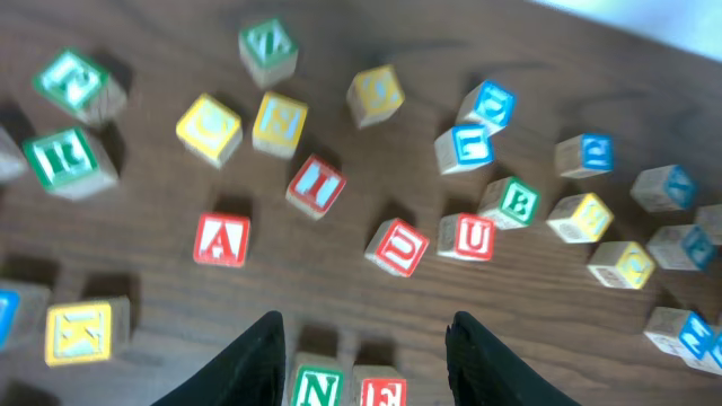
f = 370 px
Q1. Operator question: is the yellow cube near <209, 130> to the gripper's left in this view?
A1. Yes.

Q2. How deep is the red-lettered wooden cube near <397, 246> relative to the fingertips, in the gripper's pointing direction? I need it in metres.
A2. 0.142 m.

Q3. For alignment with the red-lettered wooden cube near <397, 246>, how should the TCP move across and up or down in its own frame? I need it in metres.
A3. Right: 0.024 m, down: 0.065 m.

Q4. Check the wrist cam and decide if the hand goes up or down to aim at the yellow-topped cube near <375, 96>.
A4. Up.

